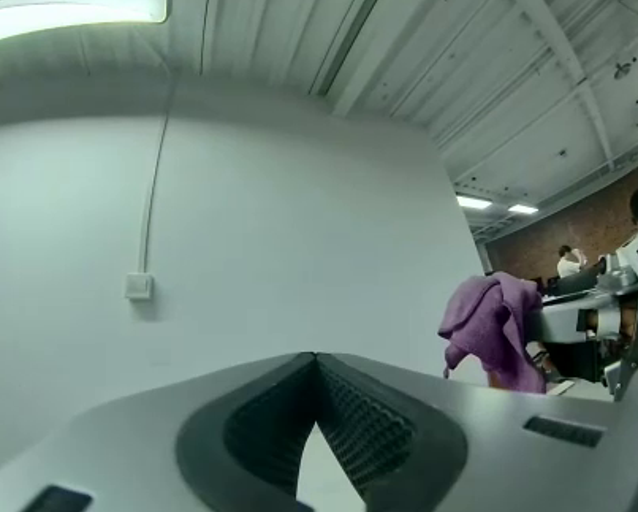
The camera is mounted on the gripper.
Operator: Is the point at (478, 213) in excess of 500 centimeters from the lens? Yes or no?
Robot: no
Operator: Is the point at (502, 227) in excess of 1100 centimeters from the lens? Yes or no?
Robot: no
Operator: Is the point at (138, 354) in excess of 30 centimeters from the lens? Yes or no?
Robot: yes
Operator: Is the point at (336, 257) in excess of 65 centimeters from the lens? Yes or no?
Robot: yes
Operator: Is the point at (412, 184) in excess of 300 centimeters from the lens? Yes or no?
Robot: no
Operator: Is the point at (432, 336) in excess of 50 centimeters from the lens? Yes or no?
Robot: yes
